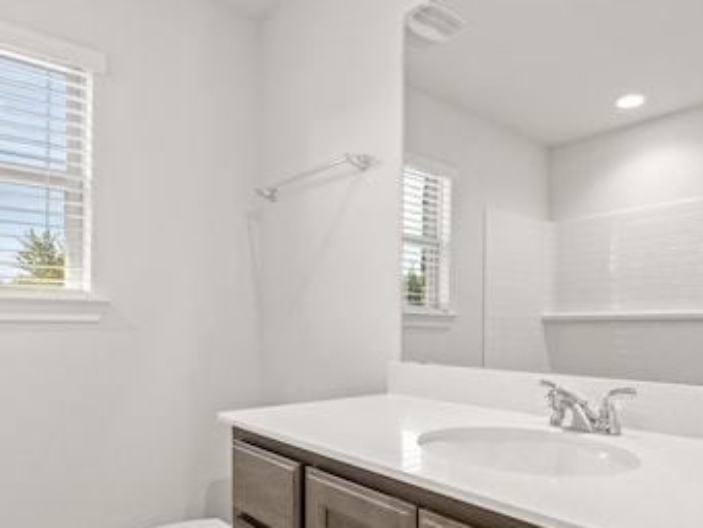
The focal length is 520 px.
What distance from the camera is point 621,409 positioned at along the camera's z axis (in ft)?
3.66

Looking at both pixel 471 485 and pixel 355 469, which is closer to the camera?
pixel 471 485

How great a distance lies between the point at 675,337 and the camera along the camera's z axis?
1062 mm

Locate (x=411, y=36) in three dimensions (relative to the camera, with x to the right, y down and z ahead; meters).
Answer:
(0.21, -0.72, 1.79)

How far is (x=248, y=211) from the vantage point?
2.51 metres

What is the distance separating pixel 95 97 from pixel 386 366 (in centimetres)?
151

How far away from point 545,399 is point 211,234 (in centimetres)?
164

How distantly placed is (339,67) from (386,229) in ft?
2.34

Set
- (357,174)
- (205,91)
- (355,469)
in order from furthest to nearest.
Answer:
1. (205,91)
2. (357,174)
3. (355,469)

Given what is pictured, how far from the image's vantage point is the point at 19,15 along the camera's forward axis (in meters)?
2.07

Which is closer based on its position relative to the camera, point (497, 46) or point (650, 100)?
point (650, 100)

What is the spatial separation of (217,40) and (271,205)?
74 centimetres

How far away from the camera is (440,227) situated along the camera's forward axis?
1638 millimetres

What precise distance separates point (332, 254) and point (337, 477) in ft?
3.80

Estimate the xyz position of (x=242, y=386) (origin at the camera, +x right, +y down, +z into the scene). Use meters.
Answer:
(-0.49, 0.58, 2.41)

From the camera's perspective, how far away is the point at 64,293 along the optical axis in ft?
6.60

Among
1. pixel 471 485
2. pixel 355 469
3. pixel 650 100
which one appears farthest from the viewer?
pixel 650 100

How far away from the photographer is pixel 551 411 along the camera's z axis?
1.16 m

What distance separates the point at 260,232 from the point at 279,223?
162 millimetres

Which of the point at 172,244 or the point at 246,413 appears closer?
the point at 246,413

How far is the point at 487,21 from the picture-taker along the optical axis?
1538 mm

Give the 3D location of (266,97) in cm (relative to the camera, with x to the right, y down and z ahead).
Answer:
(-37, -74, 258)

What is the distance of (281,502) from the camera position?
1.10 m
